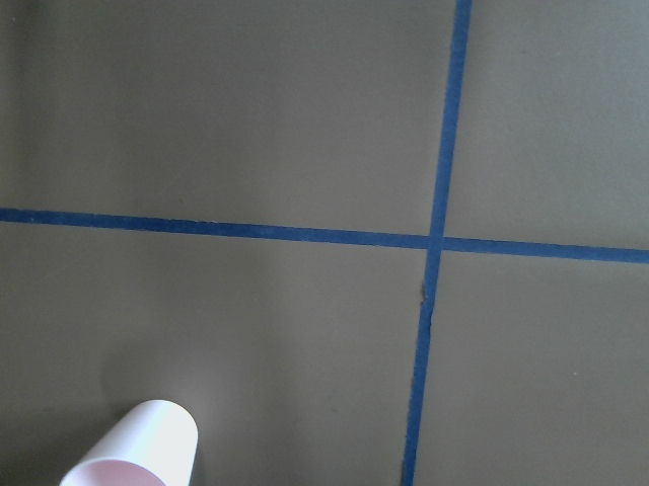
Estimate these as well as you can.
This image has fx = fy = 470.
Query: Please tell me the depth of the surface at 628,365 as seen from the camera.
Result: 35.5 centimetres.
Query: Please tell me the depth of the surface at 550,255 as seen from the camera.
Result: 33.7 centimetres.
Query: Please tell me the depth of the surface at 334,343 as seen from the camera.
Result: 35.3 centimetres.
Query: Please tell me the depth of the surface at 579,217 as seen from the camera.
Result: 33.1 centimetres.
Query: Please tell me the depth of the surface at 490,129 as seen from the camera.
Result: 31.8 centimetres.
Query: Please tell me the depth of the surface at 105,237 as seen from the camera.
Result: 33.6 centimetres.
